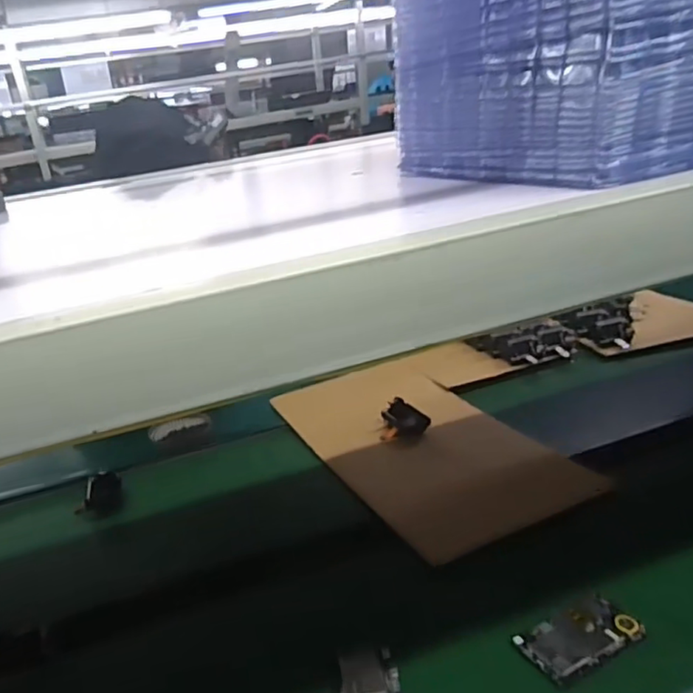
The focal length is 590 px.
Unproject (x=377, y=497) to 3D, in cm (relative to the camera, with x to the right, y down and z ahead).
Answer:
(4.8, 26.0, 99.8)

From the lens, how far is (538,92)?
37.5cm

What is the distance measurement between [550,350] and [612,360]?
0.116 meters

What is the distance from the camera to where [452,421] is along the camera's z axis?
0.976 metres

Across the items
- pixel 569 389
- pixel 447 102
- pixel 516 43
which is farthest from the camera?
pixel 569 389

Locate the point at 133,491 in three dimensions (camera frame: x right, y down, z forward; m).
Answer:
(-0.344, 0.234, 0.888)

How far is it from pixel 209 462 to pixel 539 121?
73.1cm

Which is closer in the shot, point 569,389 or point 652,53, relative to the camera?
point 652,53

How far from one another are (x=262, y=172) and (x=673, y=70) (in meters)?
0.911

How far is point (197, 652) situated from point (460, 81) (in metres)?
0.653

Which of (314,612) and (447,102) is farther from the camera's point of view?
(314,612)

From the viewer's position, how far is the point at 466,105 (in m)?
0.423

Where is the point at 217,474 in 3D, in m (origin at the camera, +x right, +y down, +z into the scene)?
(-0.214, 0.211, 0.926)

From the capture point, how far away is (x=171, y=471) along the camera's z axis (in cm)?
92.1

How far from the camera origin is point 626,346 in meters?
1.208

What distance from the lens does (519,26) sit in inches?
14.75

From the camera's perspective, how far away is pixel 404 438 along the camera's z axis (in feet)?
3.240

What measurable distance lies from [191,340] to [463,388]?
2.121ft

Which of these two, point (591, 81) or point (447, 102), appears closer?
point (591, 81)

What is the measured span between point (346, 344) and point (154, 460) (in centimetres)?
50.1

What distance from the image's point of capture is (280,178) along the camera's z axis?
46.27 inches

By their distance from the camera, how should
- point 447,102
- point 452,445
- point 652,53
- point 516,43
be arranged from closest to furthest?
point 652,53 → point 516,43 → point 447,102 → point 452,445

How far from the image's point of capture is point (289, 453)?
0.949m
